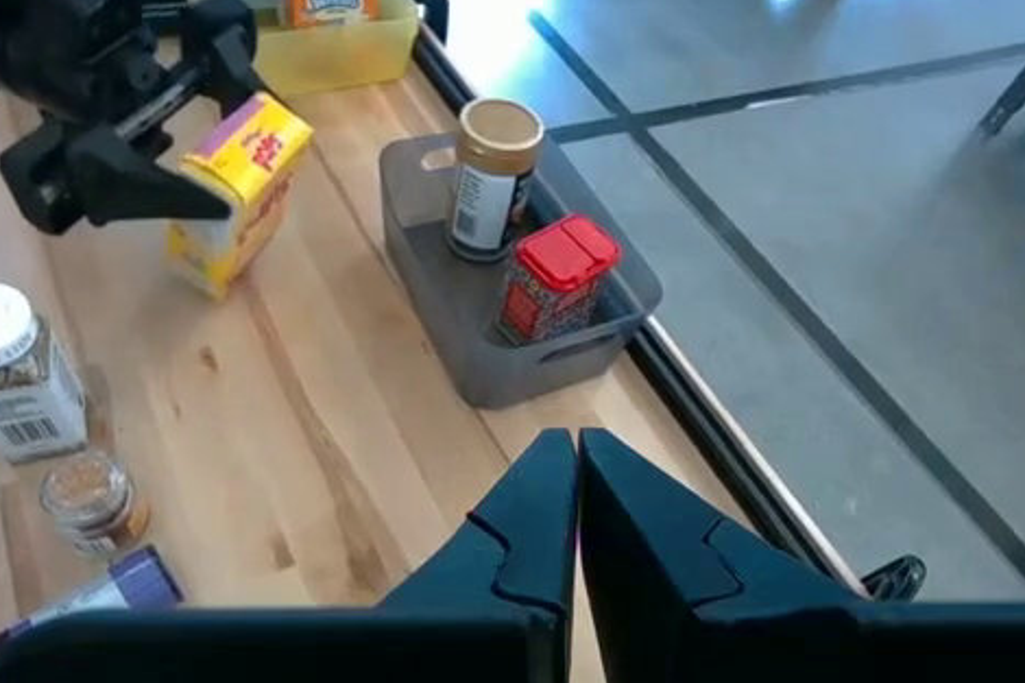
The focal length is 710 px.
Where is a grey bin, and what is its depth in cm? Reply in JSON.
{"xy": [504, 372], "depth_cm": 44.5}
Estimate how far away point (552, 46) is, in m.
2.43
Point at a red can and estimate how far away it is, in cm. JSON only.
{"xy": [565, 254], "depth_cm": 46.6}
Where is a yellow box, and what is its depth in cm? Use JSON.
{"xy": [243, 162], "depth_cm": 39.1}
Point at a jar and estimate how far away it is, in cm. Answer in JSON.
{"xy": [92, 500], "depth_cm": 34.4}
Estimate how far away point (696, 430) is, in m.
0.50
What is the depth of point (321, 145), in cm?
60.8
